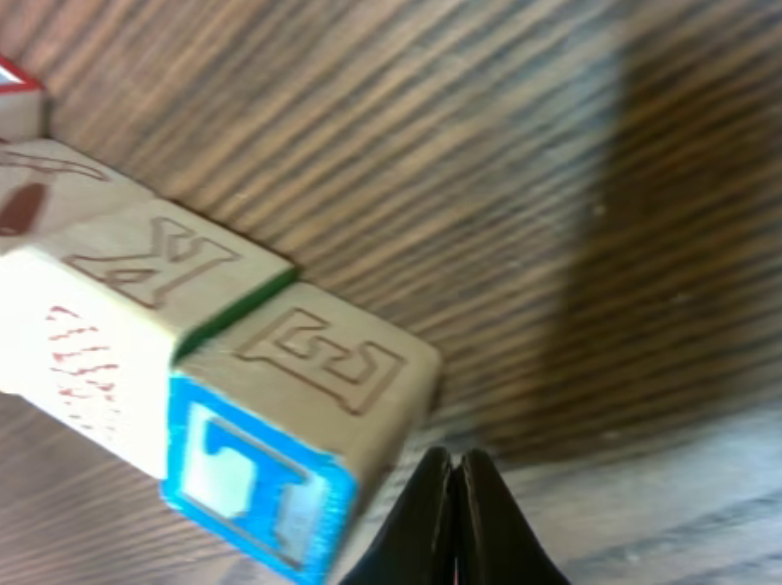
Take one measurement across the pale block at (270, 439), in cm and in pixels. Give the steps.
Real size ≈ 4.1 cm
Edges: (214, 531), (352, 306)
Size in the image = √((352 − 214)² + (531 − 306)²) = 264 px
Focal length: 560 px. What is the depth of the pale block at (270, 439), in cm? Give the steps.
Distance = focal length × real size / size in the image = 560 × 4.1 / 264 = 8.7 cm
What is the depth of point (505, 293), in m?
0.086
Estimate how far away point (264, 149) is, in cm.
9.2
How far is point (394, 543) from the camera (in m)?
0.062
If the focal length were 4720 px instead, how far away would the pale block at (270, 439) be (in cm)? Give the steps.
Distance = focal length × real size / size in the image = 4720 × 4.1 / 264 = 73.3 cm
